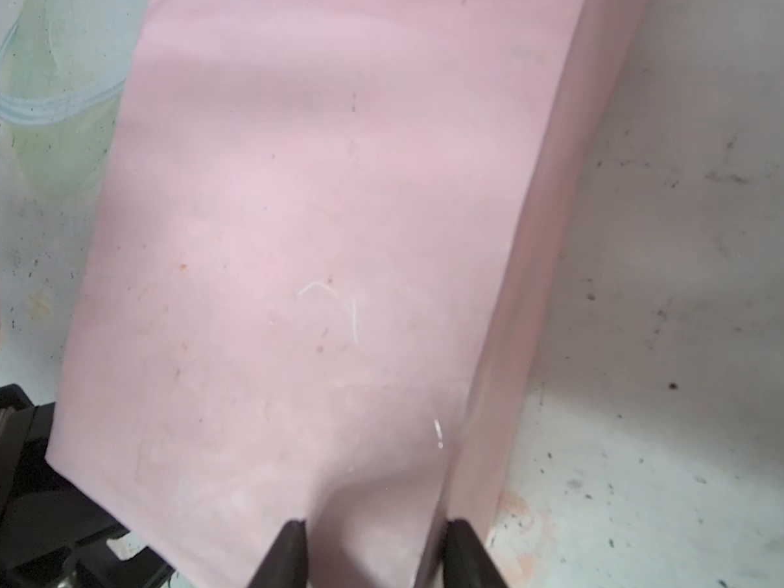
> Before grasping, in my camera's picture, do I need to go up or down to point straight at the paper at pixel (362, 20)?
up
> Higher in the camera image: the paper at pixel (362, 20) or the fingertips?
the paper at pixel (362, 20)
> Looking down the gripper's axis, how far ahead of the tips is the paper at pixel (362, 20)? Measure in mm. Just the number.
52
